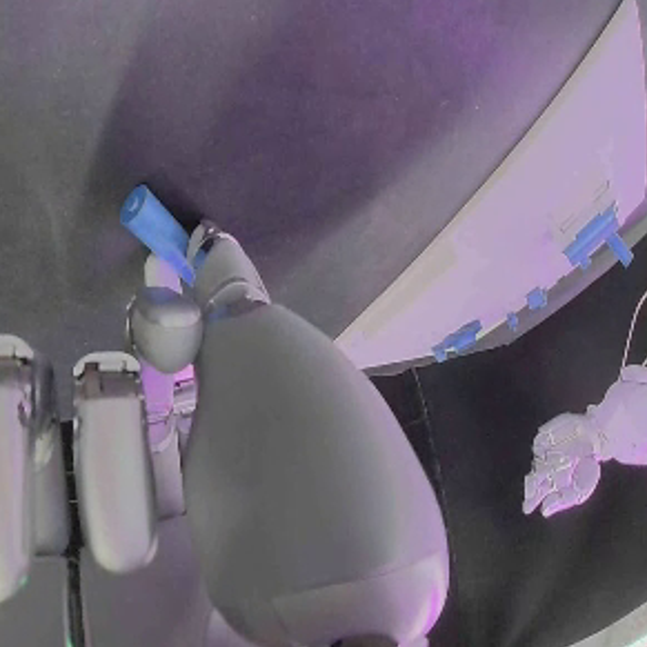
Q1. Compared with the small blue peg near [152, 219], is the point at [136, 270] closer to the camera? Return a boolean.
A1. False

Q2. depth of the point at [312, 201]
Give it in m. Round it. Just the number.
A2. 0.14

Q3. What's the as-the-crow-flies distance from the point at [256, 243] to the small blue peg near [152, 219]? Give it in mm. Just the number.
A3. 59

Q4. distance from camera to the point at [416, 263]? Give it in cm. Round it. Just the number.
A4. 22

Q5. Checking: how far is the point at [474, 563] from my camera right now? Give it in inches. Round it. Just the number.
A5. 36

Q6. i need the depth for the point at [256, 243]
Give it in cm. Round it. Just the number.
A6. 15

